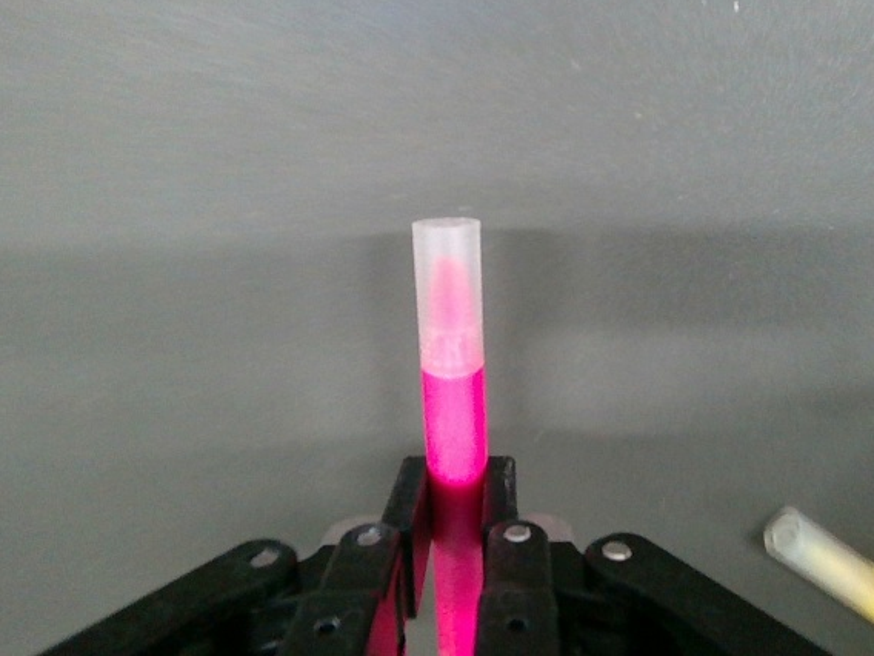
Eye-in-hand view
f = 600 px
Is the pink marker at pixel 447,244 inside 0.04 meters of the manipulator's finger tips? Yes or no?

no

